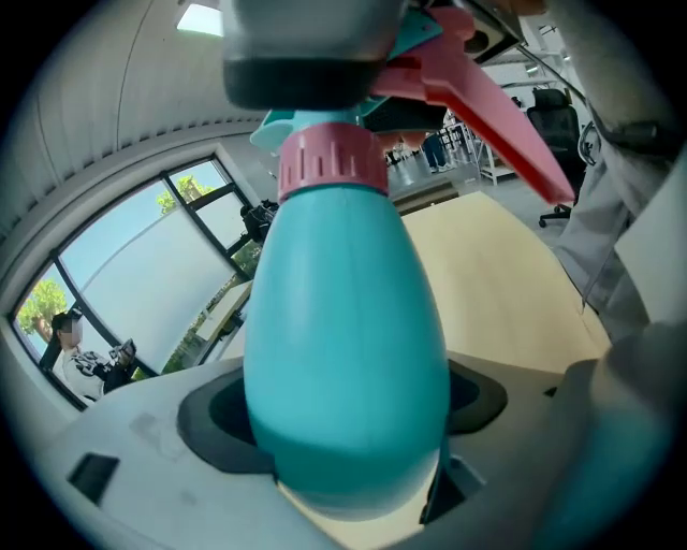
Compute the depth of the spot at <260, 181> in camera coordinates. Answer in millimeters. 2164 mm
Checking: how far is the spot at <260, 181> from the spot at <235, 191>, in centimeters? 53 cm
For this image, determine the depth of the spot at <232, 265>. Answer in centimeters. 209 cm
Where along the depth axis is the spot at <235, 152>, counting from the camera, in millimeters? 1999 mm
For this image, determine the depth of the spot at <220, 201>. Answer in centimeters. 202 cm
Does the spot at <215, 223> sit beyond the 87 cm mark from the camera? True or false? true
